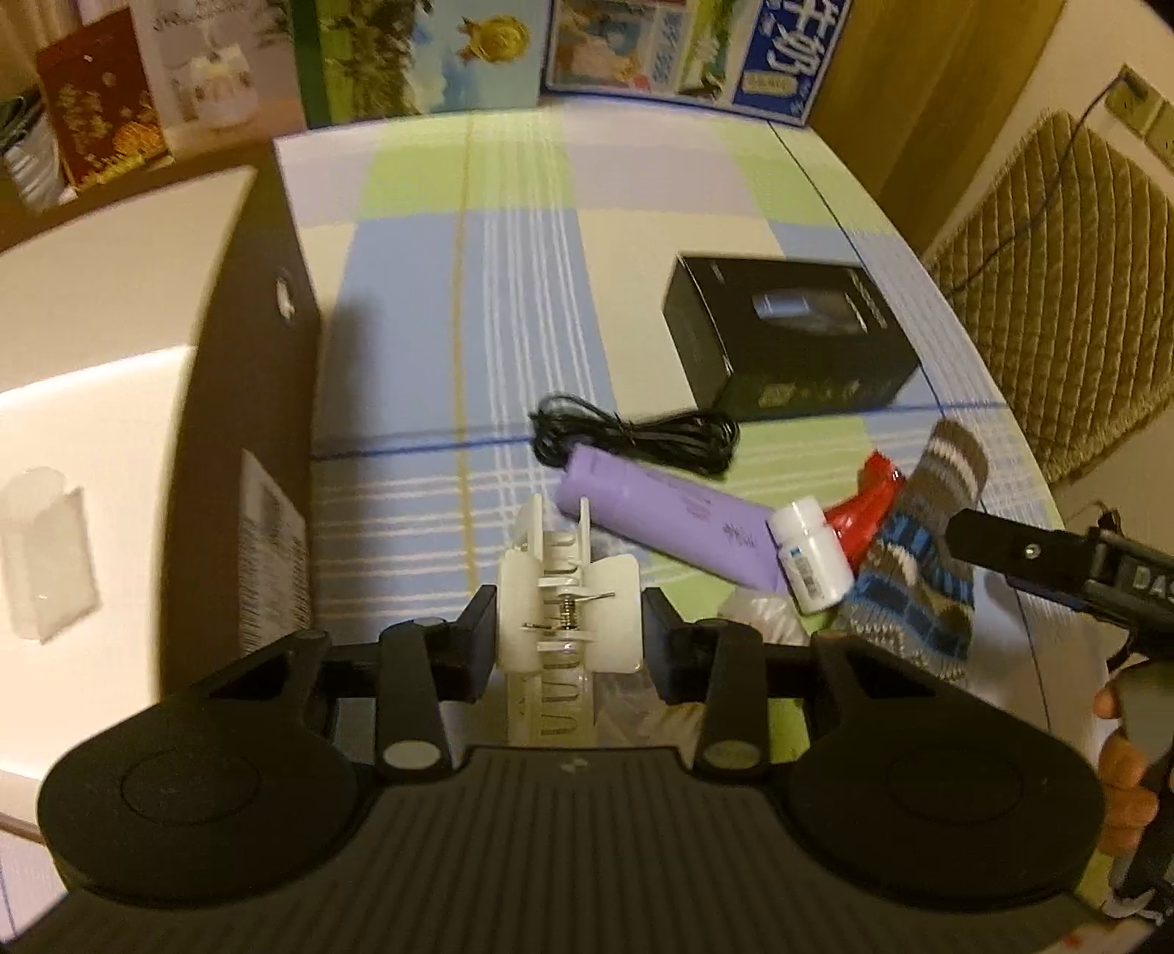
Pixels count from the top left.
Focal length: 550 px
Input: To make the striped sock at (x=910, y=601)'s bounding box enclose the purple tube as well, do you extend it on the right or left side?
Output: Left
Input: The striped sock at (x=910, y=601) gets reached by a sideways scan starting at the image centre if the scan goes which way, right or left?
Output: Right
